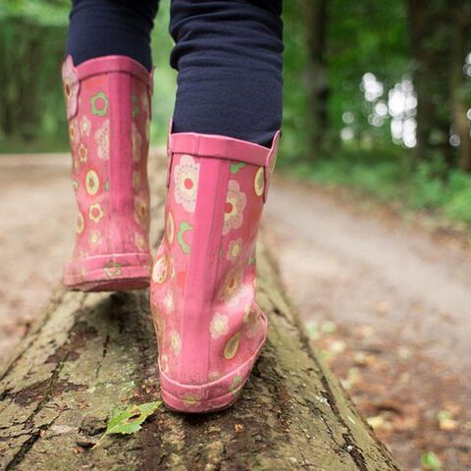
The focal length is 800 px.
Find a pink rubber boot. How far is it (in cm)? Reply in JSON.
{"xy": [210, 270], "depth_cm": 63.4}
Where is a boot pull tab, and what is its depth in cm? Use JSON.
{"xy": [270, 164], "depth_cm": 65.6}
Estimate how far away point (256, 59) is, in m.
0.647
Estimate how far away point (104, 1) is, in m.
0.764
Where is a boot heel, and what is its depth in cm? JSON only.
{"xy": [109, 273], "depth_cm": 74.0}
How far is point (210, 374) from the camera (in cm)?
63.5
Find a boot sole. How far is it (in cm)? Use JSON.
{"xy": [205, 390], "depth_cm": 62.2}
